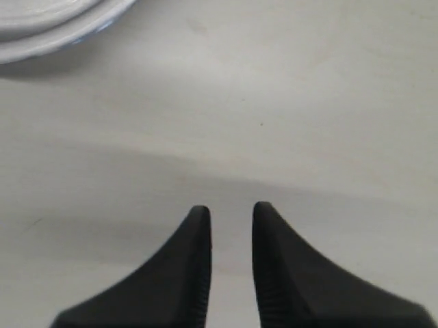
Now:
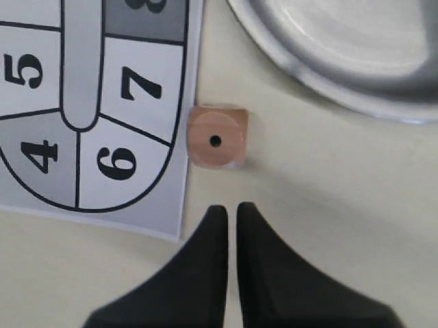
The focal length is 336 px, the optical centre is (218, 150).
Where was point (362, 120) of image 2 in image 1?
[25, 78]
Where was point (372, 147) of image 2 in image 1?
[49, 104]
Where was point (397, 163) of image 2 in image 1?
[81, 114]
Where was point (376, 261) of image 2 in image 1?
[101, 216]
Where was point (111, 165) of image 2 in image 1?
out of view
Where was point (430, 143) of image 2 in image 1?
[105, 86]
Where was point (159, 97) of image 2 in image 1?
out of view
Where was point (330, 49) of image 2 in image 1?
out of view
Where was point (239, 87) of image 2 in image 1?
out of view
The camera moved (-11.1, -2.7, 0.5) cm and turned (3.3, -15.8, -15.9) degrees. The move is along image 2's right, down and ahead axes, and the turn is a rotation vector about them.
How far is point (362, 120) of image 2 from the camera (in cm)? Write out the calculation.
In image 1: (25, 78)
Lens distortion: small
Without the rotation = (25, 78) rotated by (-3.3, 15.8, 15.9) degrees = (155, 71)
Parallax in x = 155 - 362 = -207 px
Pixels from centre = 155 - 218 = -63 px
Depth = (focal length * move right - pixels from centre * move ahead) / parallax = (336 * (-11.1) - (-63) * 0.5) / (-207) = (-3729.6 - (-31.5)) / (-207) = -3698.1 / (-207) = 17.9 cm
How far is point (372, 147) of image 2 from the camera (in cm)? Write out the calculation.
In image 1: (49, 104)
Lens distortion: small
Without the rotation = (49, 104) rotated by (-3.3, 15.8, 15.9) degrees = (167, 98)
Parallax in x = 167 - 372 = -205 px
Pixels from centre = 167 - 218 = -51 px
Depth = (focal length * move right - pixels from centre * move ahead) / parallax = (336 * (-11.1) - (-51) * 0.5) / (-205) = (-3729.6 - (-25.5)) / (-205) = -3704.1 / (-205) = 18.1 cm
